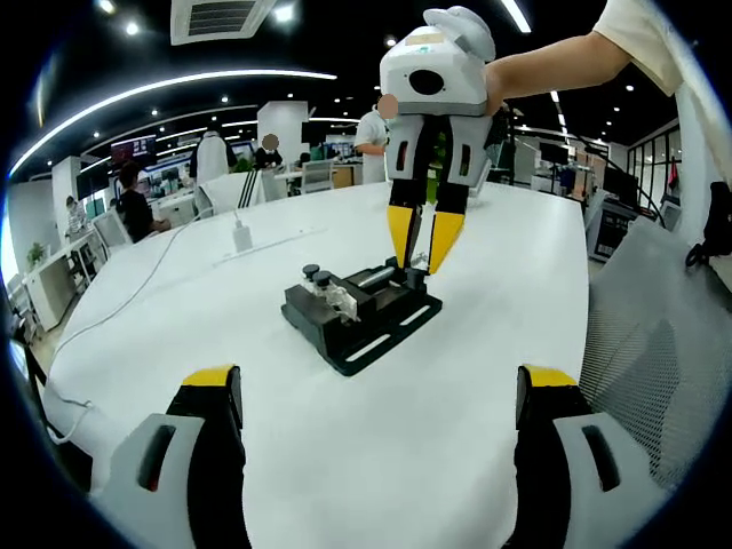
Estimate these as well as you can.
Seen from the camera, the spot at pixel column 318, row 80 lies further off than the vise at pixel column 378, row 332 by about 377 centimetres.
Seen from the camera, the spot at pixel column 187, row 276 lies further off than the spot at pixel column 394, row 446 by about 24 centimetres.
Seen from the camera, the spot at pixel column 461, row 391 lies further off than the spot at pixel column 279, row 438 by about 4 centimetres.
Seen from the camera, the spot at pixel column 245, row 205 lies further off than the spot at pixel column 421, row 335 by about 79 centimetres.
